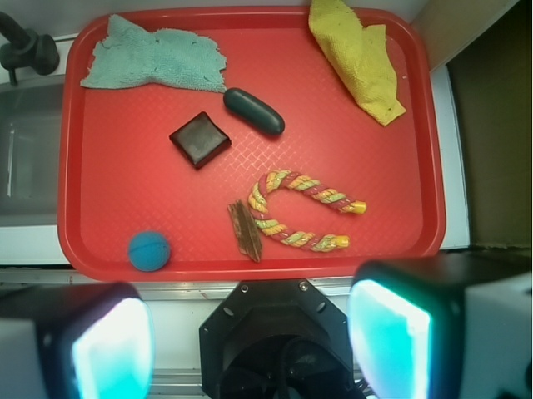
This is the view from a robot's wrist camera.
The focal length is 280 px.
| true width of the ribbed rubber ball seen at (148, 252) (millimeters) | 39 |
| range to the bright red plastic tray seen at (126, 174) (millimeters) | 296 |
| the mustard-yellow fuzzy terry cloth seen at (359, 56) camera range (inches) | 11.0 |
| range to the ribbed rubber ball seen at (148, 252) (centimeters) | 26.1 |
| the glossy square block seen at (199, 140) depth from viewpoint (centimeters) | 28.1 |
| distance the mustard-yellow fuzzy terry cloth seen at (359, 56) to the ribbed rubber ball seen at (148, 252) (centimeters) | 29.2 |
